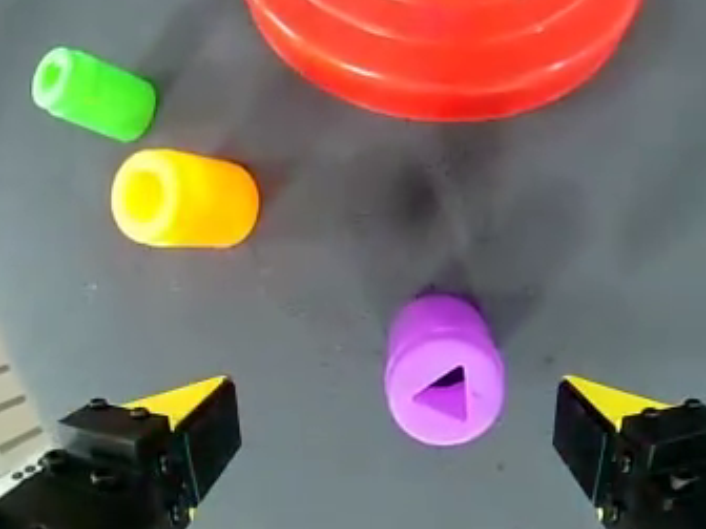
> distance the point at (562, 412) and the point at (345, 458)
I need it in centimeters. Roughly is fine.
Somewhere around 10cm.
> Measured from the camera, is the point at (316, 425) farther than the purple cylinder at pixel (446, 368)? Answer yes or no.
yes
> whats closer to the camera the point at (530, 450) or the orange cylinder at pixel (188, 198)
The orange cylinder at pixel (188, 198), by the look of it.
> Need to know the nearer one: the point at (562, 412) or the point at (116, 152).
The point at (562, 412).
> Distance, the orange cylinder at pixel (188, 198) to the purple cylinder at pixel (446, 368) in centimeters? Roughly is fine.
~8cm
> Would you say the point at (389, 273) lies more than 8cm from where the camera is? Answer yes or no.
yes
